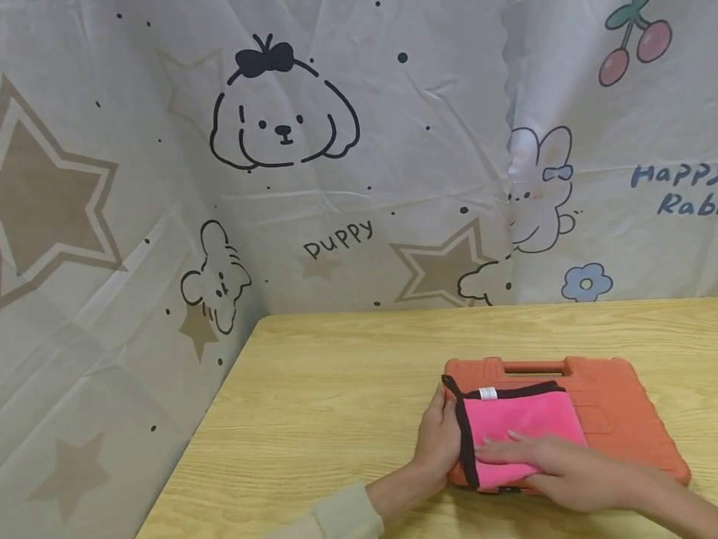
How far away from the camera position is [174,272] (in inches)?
24.37

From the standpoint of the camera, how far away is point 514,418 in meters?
0.443

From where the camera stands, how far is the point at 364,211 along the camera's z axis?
2.112 feet

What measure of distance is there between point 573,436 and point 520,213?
38.3cm

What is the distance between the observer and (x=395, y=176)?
0.602 metres

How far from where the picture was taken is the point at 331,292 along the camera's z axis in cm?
76.9

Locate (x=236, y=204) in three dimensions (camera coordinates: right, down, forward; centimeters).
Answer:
(-21.4, -12.8, 68.2)

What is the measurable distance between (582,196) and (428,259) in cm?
29.3

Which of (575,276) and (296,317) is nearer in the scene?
(575,276)

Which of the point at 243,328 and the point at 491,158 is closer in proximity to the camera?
the point at 491,158

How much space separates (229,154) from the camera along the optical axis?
24.21 inches

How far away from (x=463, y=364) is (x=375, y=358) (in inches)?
6.81

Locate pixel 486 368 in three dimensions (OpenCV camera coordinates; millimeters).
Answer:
(192, 164, 542)

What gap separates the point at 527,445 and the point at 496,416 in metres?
0.075

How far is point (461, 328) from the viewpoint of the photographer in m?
0.694

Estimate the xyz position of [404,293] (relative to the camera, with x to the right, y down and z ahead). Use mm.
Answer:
(91, 53, 735)

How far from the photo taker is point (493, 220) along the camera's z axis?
62.1 cm

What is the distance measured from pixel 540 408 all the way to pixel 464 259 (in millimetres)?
314

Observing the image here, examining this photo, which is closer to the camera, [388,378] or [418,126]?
[418,126]

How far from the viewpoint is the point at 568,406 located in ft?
1.430

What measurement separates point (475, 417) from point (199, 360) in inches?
17.63
